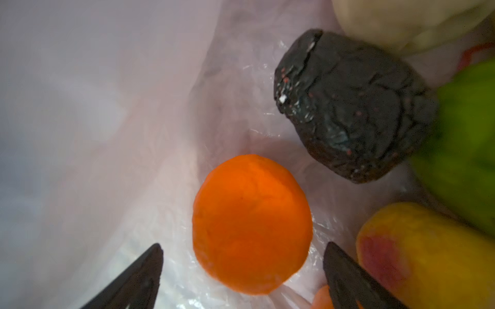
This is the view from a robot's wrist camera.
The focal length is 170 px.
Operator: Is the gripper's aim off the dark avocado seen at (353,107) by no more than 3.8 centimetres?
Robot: Nope.
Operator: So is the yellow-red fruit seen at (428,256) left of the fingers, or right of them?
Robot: Right.
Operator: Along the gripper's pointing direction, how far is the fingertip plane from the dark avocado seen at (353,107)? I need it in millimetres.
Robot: 8 millimetres.
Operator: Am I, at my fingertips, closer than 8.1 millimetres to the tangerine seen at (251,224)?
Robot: Nope.
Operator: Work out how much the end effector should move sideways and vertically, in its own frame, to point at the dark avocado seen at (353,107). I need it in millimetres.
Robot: Right: 44 millimetres / up: 72 millimetres.
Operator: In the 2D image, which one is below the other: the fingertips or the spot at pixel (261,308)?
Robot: The spot at pixel (261,308).
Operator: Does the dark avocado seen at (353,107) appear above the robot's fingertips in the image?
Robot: Yep.
